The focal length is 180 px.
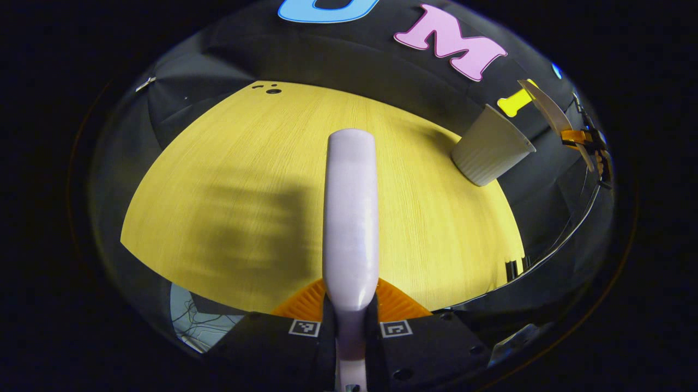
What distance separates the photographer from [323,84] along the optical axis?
21.29 inches

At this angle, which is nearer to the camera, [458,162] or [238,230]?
[238,230]

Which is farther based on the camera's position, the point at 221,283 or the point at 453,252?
the point at 453,252

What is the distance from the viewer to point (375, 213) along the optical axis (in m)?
0.120

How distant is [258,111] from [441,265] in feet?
1.910

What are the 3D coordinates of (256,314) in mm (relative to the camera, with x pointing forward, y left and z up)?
(65, 50, -71)

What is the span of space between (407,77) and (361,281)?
0.708 m

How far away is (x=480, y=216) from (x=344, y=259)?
0.466 meters

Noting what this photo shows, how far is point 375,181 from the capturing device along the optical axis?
0.128 meters

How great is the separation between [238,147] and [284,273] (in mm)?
277

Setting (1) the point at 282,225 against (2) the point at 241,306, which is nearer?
(2) the point at 241,306

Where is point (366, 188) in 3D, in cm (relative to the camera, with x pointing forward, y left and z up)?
(12.1, -1.3, 0.9)

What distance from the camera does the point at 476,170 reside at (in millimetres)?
427

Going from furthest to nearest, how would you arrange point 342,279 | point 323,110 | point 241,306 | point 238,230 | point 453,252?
point 323,110, point 453,252, point 238,230, point 241,306, point 342,279

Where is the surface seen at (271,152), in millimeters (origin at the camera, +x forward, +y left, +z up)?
(297, 146, 102)

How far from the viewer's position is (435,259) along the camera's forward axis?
0.890ft

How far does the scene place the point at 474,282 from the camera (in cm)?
26.1

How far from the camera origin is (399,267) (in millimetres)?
245

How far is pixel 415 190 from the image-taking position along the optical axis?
355 millimetres

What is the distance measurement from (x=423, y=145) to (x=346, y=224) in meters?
0.494

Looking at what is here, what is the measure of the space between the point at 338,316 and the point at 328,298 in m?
0.017

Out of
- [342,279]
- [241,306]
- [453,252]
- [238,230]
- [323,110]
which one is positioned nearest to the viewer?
[342,279]

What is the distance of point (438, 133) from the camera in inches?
24.19
